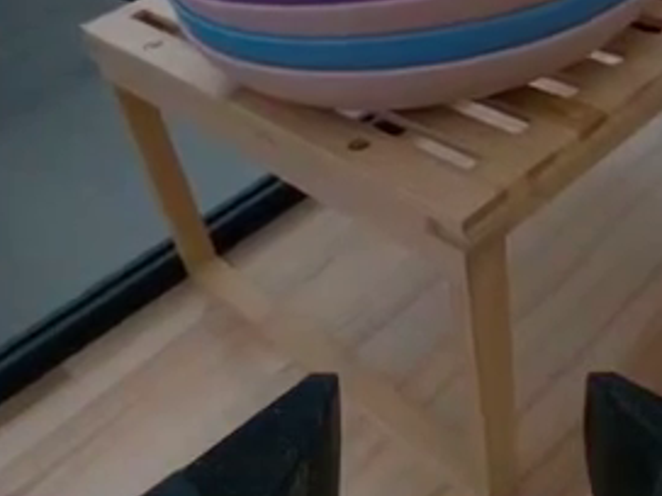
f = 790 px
Let me know the depth of the spot at (200, 482).
(A) 158 mm
(B) 72 mm
B
which of the spot at (619, 404) and the spot at (232, 110) does the camera see from farther away
(A) the spot at (619, 404)
(B) the spot at (232, 110)
B
What distance is the spot at (320, 477) from the camera at?
(A) 87 mm
(B) 51 mm
(C) 30 mm
(D) 147 mm
A
What distance is the spot at (315, 86) from the camera at?
(A) 55 mm
(B) 549 mm
(C) 256 mm
(D) 119 mm
C
Let me know whether the spot at (259, 448) is farther from the camera than 130 mm.
(A) No
(B) Yes
A
What is the distance between the camera and the spot at (110, 331)?
(A) 741 mm
(B) 307 mm
(C) 477 mm
C
